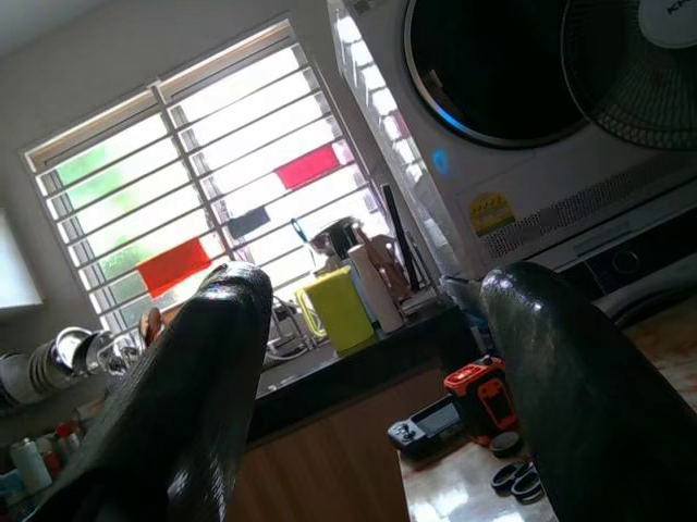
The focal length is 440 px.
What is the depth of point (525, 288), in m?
0.09
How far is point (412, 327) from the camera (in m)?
1.05
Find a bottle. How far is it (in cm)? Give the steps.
Position in the image: (378, 298)
Opposite edges: (353, 247), (395, 329)
Apparent span = sqrt((395 - 353)^2 + (329 - 247)^2) = 92 px
True span ≈ 22.9 cm
Distance from the camera = focal length * true span / apparent span = 440 * 22.9 / 92 = 109.5 cm
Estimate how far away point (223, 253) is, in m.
1.65
